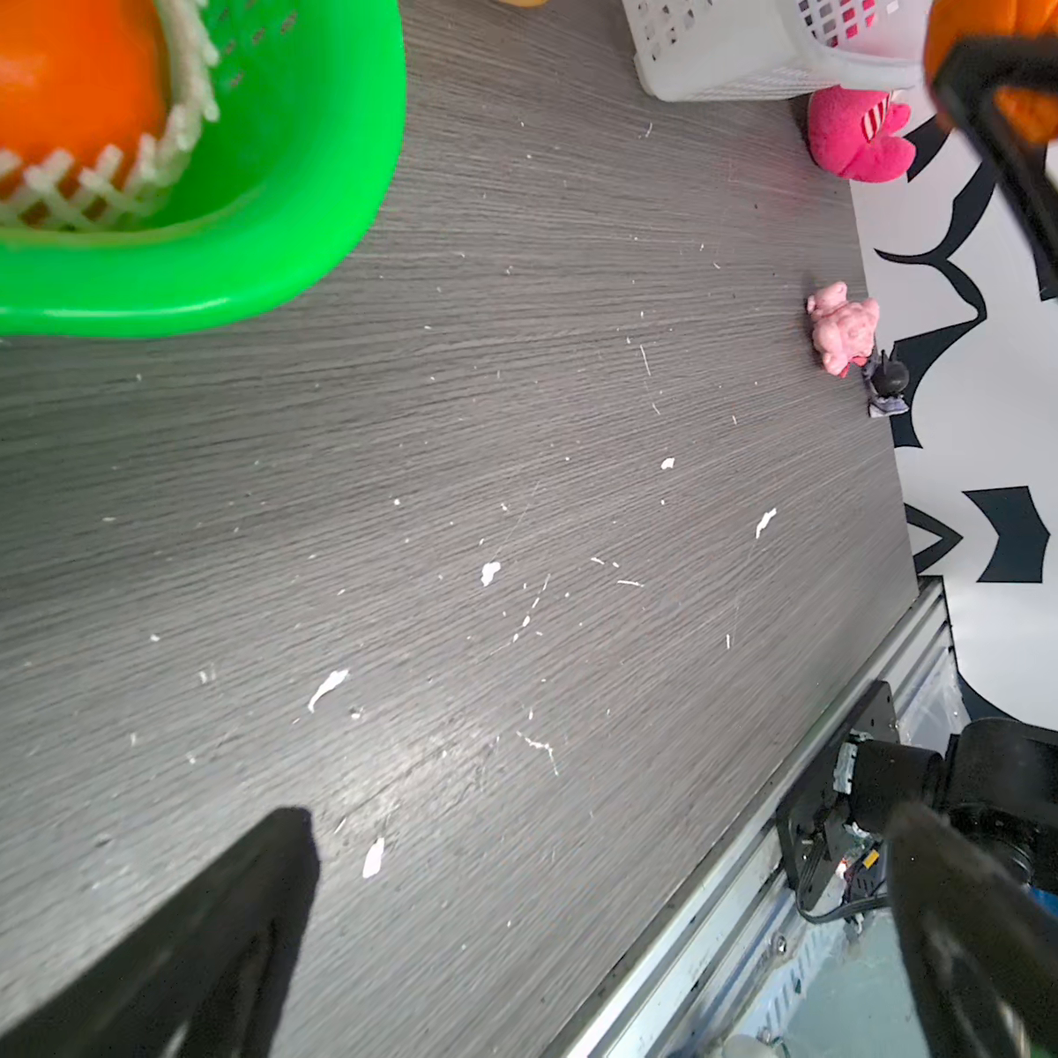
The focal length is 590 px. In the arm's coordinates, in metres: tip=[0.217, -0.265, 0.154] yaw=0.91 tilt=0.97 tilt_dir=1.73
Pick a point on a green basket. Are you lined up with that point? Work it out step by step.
Green basket: pixel (272, 207)
Going straight down, the gripper lands at: (284, 734)
Offset right in the picture ≈ -0.043 m
Offset up in the picture ≈ 0.106 m
Picture right, in the arm's axes = (cos(yaw), sin(yaw)) = (cos(0.91), sin(0.91)) = (0.614, 0.790)
Picture up, in the arm's axes = (-sin(yaw), cos(yaw)) = (-0.790, 0.614)
Move = offset right × picture right + offset up × picture up = -0.043 × (0.614, 0.790) + 0.106 × (-0.790, 0.614) = (-0.110, 0.031) m
Goal = tip + move = (0.217, -0.265) + (-0.110, 0.031) = (0.107, -0.234) m
Distance to move = √((-0.110)² + 0.031²) = 0.114 m
Lined up (within 0.02 m)? 0.114 ≥ 0.02, so no
